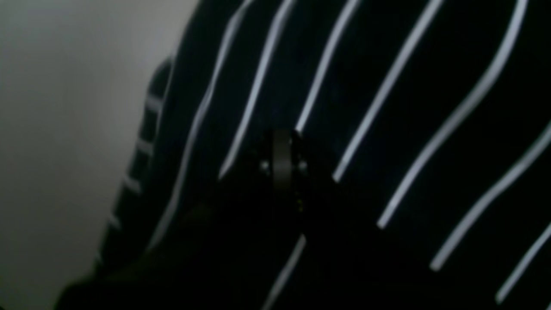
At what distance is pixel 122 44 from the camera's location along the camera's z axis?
0.149m

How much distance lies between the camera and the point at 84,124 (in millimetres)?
165

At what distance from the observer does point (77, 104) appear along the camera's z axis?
16.5 centimetres

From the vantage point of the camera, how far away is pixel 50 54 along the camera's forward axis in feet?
0.554

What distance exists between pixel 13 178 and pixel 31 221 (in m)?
0.040

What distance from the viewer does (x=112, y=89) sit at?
0.155 m

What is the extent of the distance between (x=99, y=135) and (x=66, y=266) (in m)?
0.119

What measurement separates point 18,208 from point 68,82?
4.99 inches

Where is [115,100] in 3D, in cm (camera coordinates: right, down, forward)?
(-11.0, -3.8, 15.5)

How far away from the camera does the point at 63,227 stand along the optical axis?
0.184m

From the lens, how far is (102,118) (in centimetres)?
15.9

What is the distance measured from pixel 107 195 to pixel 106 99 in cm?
6.7

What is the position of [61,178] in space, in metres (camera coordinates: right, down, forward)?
(-0.168, 0.016, 0.177)

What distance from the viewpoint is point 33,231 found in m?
0.195

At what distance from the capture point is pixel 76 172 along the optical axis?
17.2 cm

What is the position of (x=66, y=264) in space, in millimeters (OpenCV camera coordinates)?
(-175, 87, 188)

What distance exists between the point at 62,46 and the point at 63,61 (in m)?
0.010

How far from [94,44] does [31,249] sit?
18.5cm

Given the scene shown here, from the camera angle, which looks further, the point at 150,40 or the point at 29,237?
the point at 29,237
